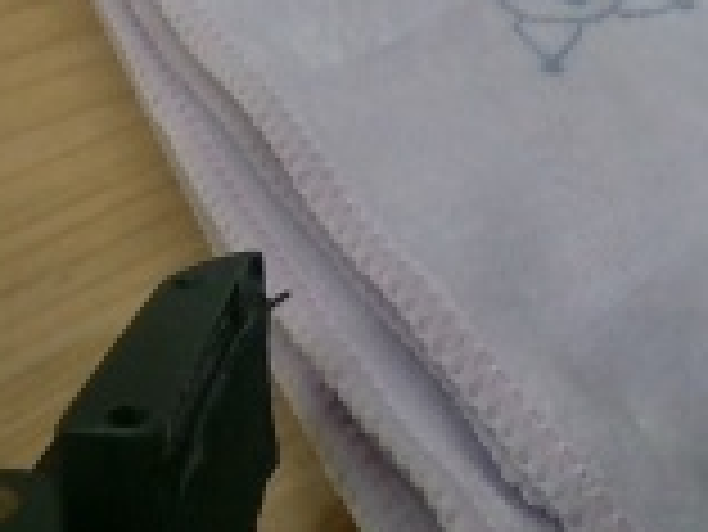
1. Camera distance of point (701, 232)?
Approximately 12.1 cm.
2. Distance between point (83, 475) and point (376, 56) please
Approximately 8.4 cm.
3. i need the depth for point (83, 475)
Approximately 7.0 cm.
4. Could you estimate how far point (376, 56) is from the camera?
Approximately 13.7 cm.
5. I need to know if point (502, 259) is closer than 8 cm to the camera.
No.
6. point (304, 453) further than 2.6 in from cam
Yes.
